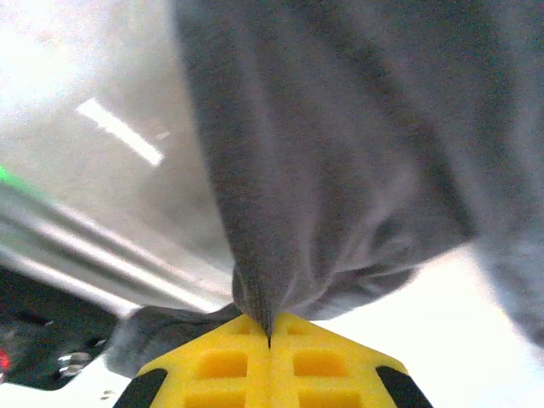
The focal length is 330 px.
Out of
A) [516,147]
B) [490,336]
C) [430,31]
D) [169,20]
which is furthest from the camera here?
[490,336]

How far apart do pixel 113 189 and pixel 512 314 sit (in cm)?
35.1

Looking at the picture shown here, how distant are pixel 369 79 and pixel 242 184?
75 mm

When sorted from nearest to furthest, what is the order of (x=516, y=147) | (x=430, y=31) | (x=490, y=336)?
(x=430, y=31) → (x=516, y=147) → (x=490, y=336)

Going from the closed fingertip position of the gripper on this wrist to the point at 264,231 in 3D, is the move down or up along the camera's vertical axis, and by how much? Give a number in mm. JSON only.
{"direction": "up", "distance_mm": 22}

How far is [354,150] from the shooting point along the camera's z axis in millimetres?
166

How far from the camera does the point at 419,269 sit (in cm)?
23.4

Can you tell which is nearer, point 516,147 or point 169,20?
point 169,20

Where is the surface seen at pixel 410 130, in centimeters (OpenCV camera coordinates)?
(7.3, -3.8, 16.9)

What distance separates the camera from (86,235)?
15.8cm

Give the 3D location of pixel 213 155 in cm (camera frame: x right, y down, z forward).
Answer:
(-2.4, -2.2, 14.9)

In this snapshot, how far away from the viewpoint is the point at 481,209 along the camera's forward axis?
0.678 ft

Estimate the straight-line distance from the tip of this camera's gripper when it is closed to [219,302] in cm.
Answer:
12.0

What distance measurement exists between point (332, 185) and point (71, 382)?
20.2 cm

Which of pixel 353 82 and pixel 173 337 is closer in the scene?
pixel 353 82

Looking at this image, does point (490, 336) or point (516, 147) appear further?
point (490, 336)

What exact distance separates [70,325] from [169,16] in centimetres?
16.5

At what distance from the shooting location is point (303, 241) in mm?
180

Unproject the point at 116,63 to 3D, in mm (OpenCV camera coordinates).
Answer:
(-55, -52, 121)

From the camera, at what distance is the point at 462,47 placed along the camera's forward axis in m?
0.152

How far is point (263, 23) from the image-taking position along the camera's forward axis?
4.95 inches

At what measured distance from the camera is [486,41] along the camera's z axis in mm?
152

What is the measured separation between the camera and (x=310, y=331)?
0.078 metres

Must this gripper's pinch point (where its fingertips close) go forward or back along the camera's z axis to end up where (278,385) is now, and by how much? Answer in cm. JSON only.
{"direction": "back", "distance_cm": 3.5}

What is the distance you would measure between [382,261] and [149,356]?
15.3 cm

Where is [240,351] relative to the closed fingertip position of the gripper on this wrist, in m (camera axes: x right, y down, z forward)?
(-0.007, -0.004, -0.022)

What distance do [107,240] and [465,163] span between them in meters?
0.195
